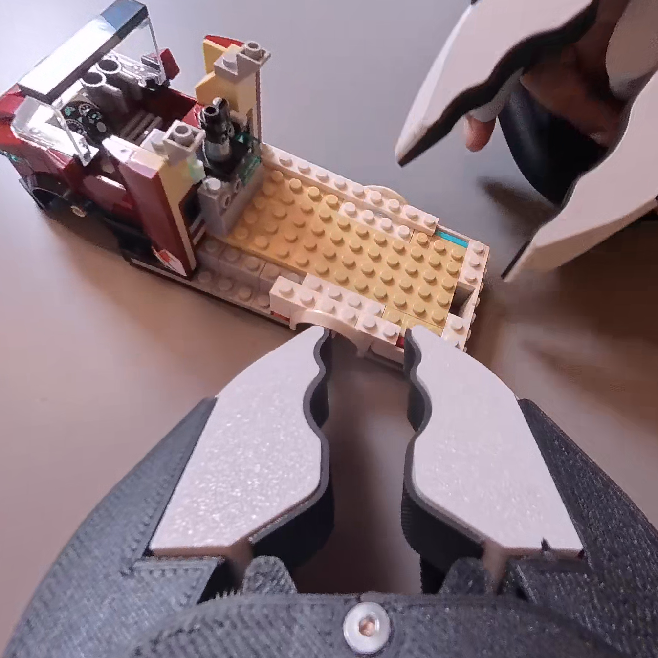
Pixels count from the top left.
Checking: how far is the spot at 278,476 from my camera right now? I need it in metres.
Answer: 0.074
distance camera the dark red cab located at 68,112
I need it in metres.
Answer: 0.137
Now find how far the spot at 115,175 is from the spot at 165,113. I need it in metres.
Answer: 0.032
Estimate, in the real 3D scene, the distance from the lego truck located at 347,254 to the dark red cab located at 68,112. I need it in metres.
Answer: 0.097
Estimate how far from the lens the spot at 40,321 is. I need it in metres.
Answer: 0.153
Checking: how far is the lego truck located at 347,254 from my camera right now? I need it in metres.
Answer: 0.157
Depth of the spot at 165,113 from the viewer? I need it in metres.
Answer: 0.156
